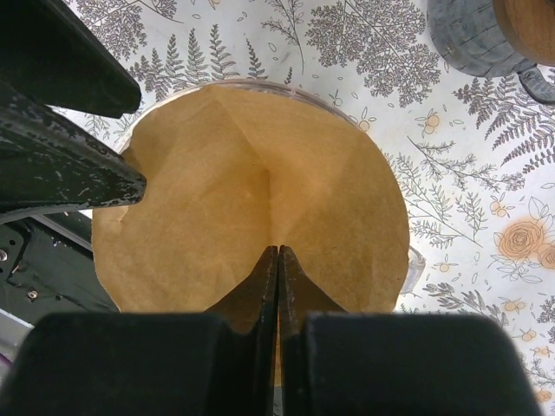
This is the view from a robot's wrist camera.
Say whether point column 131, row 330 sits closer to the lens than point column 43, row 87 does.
yes
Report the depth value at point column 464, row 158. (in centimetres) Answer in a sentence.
The distance from the camera to point column 464, row 158 is 31.0 cm.
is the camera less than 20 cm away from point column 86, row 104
yes
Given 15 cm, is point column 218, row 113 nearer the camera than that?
yes
